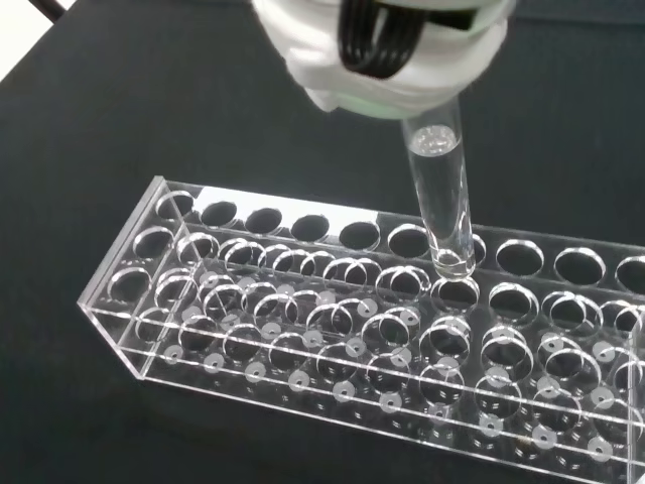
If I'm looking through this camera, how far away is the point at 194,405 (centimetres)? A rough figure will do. approximately 31 cm
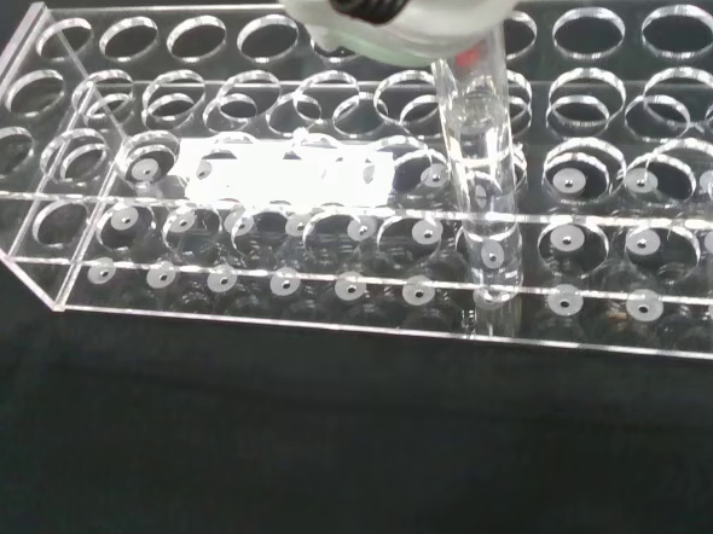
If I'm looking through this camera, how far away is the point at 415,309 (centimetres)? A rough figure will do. approximately 25 cm
